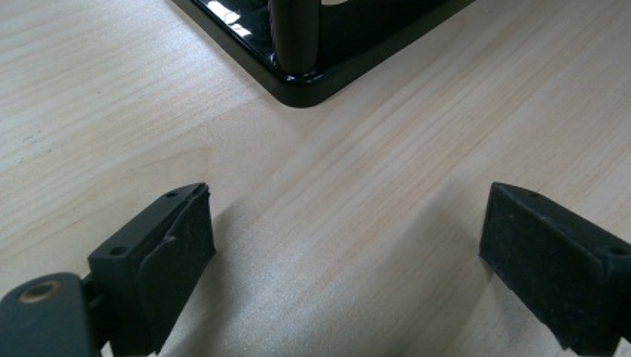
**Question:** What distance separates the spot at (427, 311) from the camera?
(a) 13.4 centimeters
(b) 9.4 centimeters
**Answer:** (b)

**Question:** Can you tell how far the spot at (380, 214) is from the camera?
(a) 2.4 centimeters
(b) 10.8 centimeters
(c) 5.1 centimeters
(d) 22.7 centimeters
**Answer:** (b)

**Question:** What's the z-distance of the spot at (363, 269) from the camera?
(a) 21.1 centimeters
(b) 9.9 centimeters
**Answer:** (b)

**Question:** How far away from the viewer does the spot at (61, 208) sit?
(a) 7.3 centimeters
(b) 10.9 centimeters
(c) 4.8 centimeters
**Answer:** (b)

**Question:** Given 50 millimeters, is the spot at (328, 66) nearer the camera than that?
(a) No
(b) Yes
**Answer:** (a)

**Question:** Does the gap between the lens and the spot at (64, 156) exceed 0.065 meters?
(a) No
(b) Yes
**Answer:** (b)

